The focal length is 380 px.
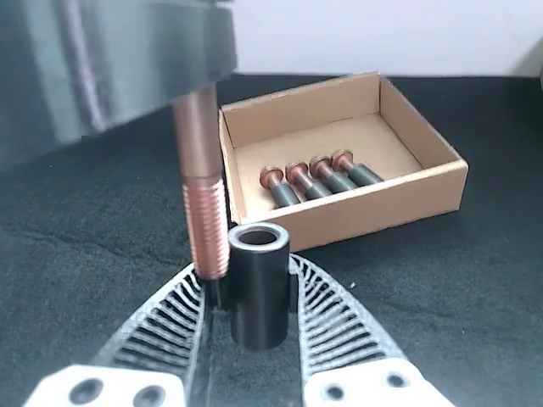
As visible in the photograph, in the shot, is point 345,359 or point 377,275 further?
point 377,275

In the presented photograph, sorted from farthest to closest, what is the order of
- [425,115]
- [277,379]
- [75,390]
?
[425,115], [277,379], [75,390]

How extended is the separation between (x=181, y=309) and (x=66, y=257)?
267mm

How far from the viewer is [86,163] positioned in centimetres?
43.3

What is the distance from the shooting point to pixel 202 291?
0.110 meters

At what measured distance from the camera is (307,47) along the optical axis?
1.530 feet

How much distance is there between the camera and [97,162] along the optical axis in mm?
429

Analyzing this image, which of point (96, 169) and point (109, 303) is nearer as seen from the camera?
point (109, 303)

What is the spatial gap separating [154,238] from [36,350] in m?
0.110

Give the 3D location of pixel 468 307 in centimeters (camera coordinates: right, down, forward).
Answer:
(11.5, 6.3, 22.2)

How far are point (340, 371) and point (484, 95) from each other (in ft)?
1.268

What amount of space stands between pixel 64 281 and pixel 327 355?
0.913ft

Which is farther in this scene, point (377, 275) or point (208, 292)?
point (377, 275)

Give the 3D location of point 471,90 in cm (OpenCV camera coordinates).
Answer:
(20.6, -11.0, 39.3)

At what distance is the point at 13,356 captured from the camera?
0.260 m

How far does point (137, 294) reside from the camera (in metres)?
0.278

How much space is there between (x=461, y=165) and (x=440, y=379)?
0.432ft

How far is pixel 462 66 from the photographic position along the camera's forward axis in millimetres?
415

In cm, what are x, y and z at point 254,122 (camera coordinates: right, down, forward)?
(-1.4, -7.3, 37.2)

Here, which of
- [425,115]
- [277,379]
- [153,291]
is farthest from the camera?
[425,115]

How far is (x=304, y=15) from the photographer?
0.443 metres

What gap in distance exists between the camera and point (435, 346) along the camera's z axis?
0.689 feet

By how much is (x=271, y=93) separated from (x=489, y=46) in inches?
9.32
